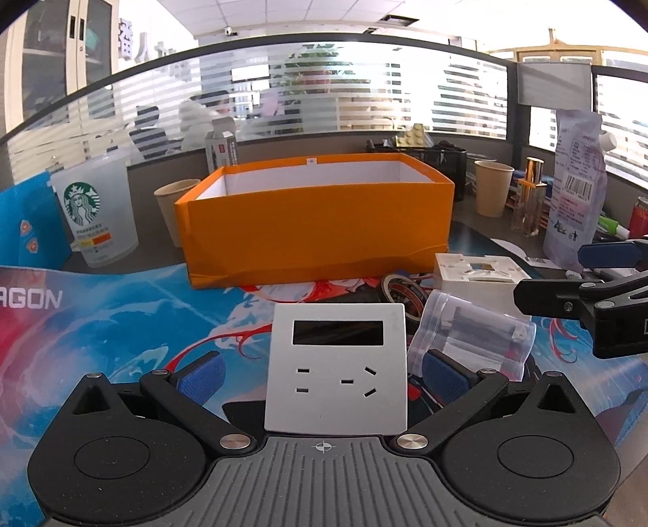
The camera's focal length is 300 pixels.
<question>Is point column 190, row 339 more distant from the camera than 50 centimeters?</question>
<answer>No.</answer>
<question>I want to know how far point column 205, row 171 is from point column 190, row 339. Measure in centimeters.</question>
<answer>Straight line: 42.3 centimeters.</answer>
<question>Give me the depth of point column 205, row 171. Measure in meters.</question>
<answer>It's roughly 0.553 meters from the lens.</answer>
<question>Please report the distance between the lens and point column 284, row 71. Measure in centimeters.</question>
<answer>Close to 48.7 centimeters.</answer>
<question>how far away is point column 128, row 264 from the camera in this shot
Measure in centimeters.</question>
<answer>Somewhere near 39.8 centimeters.</answer>
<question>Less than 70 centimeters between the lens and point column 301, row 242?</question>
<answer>Yes.</answer>
